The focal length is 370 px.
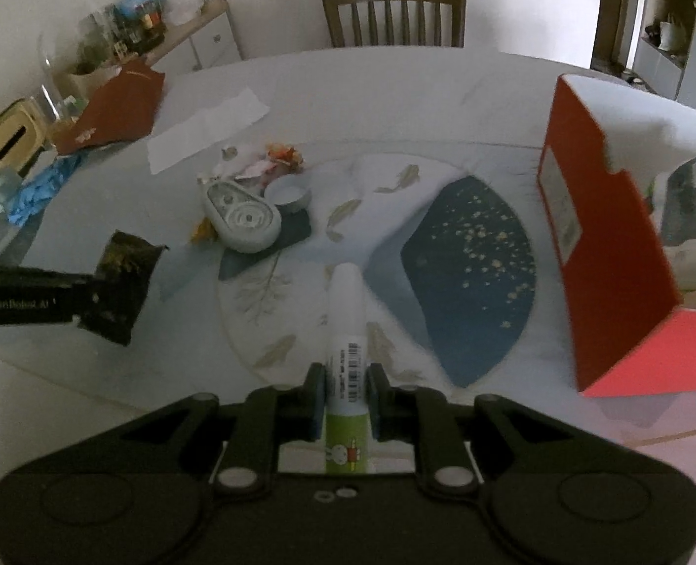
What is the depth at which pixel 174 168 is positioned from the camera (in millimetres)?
388

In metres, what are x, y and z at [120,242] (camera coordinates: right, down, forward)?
(-0.167, -0.030, 0.232)

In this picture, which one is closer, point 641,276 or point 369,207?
point 641,276

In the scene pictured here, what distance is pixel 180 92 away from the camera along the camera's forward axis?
0.538 metres

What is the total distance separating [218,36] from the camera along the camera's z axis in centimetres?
94.2

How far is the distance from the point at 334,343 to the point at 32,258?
465 mm

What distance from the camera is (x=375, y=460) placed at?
0.617 ft

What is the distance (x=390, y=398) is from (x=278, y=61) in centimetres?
60.7

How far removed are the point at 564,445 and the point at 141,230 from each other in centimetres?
38.3

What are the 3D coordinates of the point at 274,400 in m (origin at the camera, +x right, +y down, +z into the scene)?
(-0.019, 0.030, 0.089)

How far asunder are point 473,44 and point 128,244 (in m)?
1.260

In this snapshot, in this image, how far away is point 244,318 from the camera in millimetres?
256

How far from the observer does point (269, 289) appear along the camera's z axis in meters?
0.267

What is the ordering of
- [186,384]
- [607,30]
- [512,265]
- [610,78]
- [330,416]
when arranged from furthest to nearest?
1. [607,30]
2. [610,78]
3. [512,265]
4. [186,384]
5. [330,416]

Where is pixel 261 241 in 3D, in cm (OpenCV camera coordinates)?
(-6.7, -3.2, 27.9)

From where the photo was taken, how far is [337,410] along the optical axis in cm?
12.9

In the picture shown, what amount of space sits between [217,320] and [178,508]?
0.225m

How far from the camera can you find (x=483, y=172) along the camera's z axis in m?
0.313

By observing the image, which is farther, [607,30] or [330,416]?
[607,30]

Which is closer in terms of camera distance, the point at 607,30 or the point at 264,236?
the point at 264,236

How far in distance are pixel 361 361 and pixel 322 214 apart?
0.192 m

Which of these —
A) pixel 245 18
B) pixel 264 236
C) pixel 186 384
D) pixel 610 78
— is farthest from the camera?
pixel 245 18

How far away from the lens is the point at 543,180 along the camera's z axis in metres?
0.278
